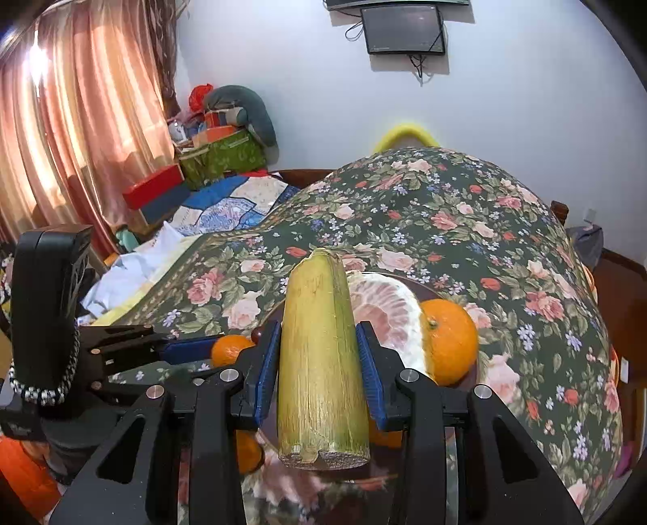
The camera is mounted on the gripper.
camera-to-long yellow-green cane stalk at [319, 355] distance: 9.7 cm
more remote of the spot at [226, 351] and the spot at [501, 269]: the spot at [501, 269]
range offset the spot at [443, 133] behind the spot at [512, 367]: 90.3 cm
